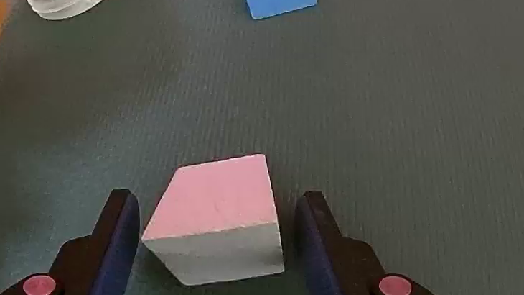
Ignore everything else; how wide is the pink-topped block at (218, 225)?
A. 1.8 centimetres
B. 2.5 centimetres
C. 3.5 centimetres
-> C
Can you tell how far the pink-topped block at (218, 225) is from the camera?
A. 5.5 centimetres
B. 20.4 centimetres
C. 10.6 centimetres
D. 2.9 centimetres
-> C
